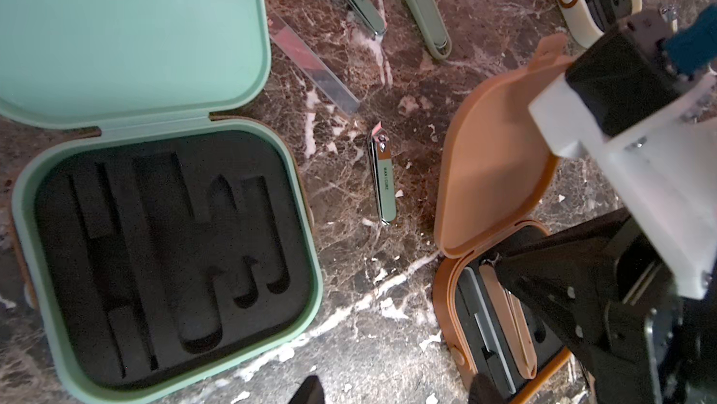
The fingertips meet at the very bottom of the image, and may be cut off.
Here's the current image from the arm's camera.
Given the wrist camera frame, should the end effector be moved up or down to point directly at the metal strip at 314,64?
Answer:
up
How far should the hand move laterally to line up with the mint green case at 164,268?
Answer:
left by 10.6 centimeters
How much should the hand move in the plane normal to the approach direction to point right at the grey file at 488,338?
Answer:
right by 6.5 centimeters; down by 8.6 centimeters
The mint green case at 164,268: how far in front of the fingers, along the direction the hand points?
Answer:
6.0 centimeters
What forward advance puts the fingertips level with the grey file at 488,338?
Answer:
9.8 centimeters
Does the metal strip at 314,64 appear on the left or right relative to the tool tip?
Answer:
left
